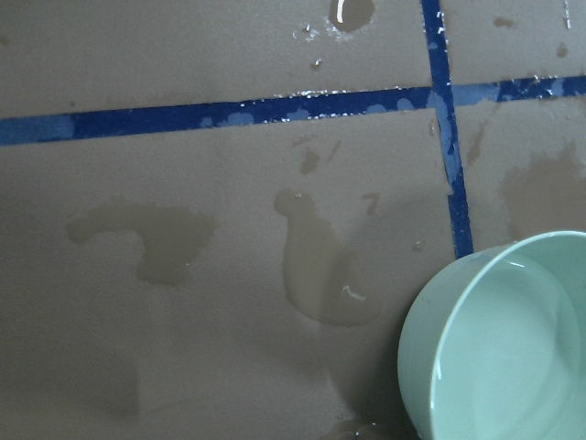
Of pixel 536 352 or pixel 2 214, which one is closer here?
pixel 2 214

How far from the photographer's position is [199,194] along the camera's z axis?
17.0 centimetres

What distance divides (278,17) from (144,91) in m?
0.064

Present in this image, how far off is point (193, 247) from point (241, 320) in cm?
3.6

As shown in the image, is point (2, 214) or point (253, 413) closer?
point (2, 214)

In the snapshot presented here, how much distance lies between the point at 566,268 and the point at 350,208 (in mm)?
100

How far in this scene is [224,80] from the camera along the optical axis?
17.2 centimetres

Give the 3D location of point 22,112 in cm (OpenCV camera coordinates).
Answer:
(-9.8, -4.0, 15.3)

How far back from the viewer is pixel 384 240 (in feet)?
0.626

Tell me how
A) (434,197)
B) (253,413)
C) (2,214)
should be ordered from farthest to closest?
1. (434,197)
2. (253,413)
3. (2,214)

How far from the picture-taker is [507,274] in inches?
7.78

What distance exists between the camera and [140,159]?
16.4cm

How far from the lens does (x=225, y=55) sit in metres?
0.172

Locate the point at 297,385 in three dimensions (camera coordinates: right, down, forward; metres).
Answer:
(0.002, 0.069, 0.180)

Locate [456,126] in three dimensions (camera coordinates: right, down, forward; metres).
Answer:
(0.077, -0.045, 0.200)

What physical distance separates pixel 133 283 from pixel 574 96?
0.231 meters

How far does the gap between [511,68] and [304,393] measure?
18.2cm

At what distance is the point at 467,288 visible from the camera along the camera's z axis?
150 mm

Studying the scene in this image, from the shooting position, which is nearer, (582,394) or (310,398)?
(310,398)

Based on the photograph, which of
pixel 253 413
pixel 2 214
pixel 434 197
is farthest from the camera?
pixel 434 197

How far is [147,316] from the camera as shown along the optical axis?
0.165m

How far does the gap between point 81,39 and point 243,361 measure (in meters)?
0.139

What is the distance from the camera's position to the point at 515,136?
0.686ft
